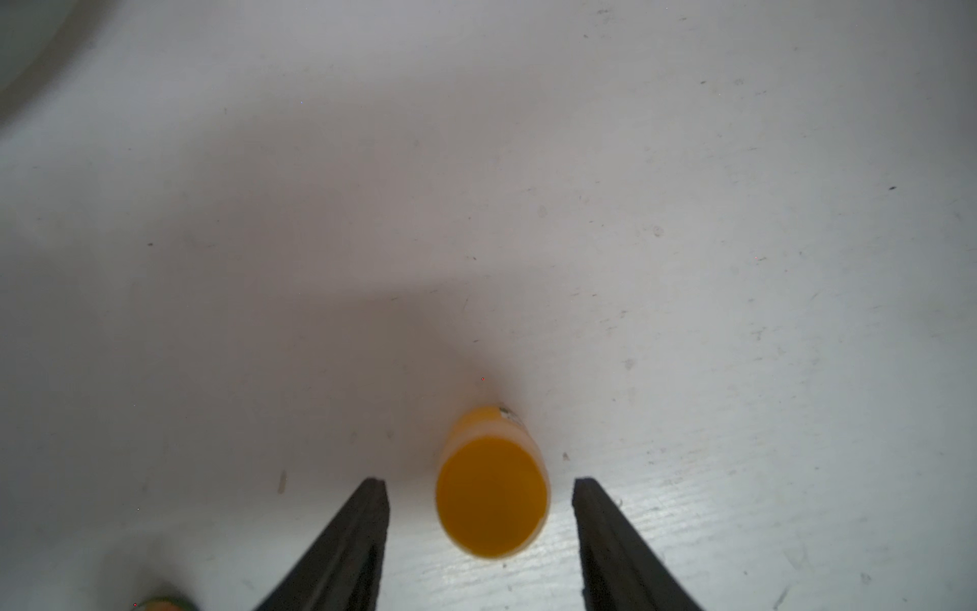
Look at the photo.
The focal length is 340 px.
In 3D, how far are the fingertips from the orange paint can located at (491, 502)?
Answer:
0.004 meters
